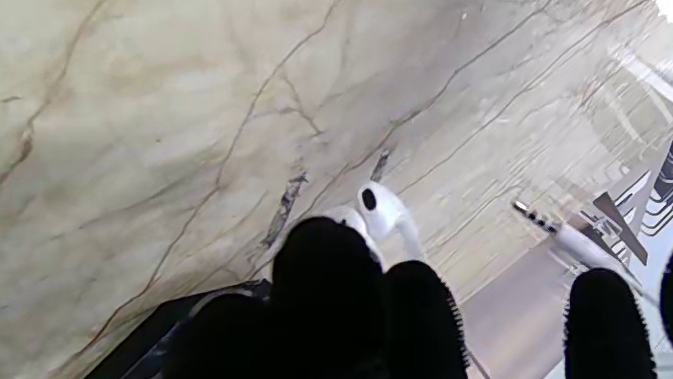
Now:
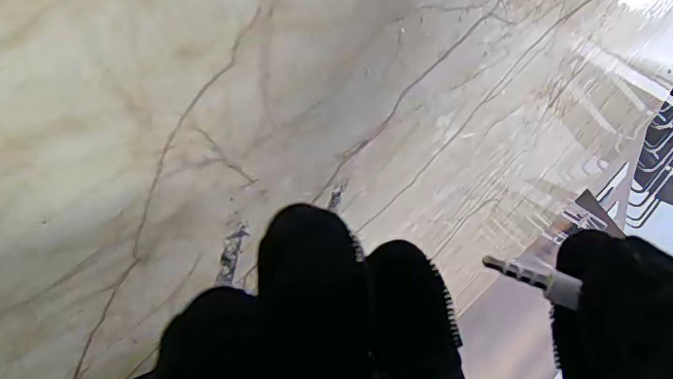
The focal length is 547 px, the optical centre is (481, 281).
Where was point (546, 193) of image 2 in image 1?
[566, 191]
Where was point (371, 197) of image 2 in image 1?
[412, 164]
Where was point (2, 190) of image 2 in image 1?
[134, 108]
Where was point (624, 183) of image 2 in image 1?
[643, 191]
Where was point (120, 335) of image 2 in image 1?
[190, 253]
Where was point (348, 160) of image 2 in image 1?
[399, 127]
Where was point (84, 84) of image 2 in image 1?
[210, 29]
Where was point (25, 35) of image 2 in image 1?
out of view
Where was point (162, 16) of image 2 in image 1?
out of view
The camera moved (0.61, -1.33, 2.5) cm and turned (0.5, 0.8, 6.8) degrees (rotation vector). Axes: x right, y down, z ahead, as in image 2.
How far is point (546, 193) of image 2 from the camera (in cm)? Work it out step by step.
Same point in image 1: (566, 191)
Lens distortion: small
Without the rotation = (566, 191) rotated by (-0.5, -0.8, -6.8) degrees = (547, 187)
Shift in y = 187 - 193 = -6 px, too small to triangulate
Depth ≈ 60.3 cm
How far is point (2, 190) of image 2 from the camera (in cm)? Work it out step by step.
Same point in image 1: (134, 108)
Lens distortion: small
Without the rotation = (134, 108) rotated by (-0.5, -0.8, -6.8) degrees = (106, 155)
Shift in x = 106 - 2 = 104 px
Pixels from centre = 106 - 481 = -375 px
Depth = (focal length × move right - pixels from centre × move ahead) / shift = (547 × 0.61 - (-375) × 2.5) / 104 = (333.67 - (-937.5)) / 104 = 1271.17 / 104 = 12.2 cm
